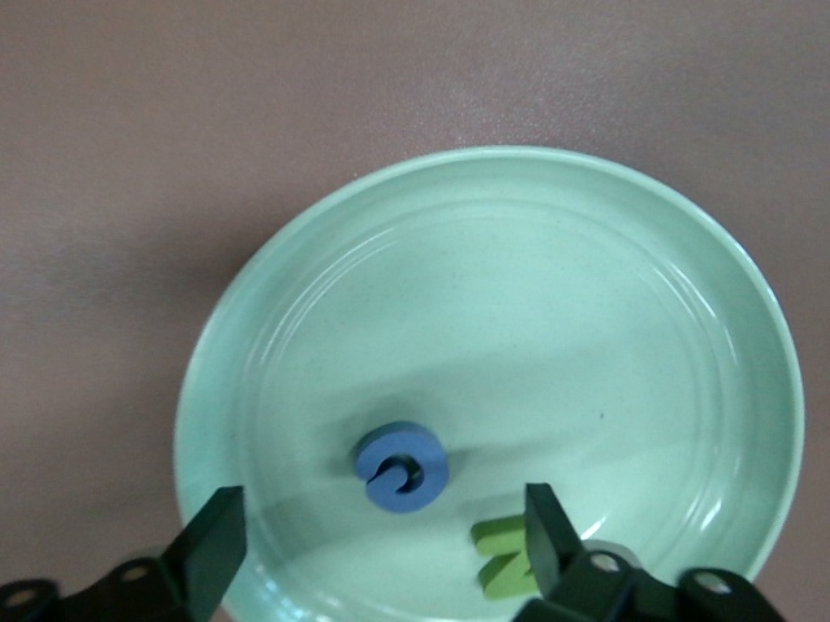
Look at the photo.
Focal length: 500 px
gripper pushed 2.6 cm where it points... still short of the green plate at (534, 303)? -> No.
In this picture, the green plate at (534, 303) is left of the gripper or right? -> Right.
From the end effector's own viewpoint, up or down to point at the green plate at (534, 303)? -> Up.
